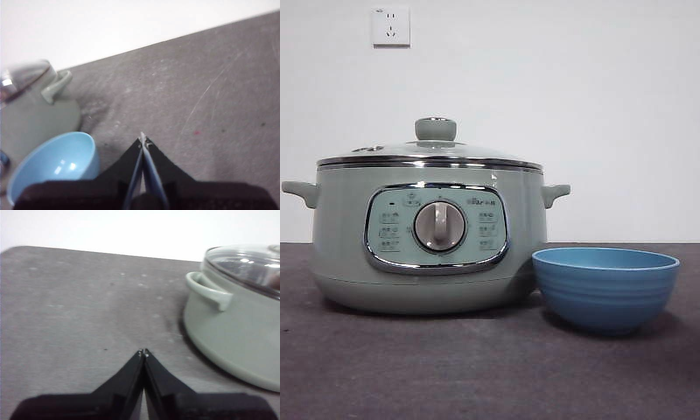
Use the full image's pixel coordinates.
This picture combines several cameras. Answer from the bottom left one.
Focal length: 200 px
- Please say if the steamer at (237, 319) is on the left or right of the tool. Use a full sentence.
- Aligning the TCP with the steamer at (237, 319) requires a shift to the right.
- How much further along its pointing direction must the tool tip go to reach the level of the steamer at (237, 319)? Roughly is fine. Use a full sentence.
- The approach depth from the fingertips to the steamer at (237, 319) is about 0.11 metres.
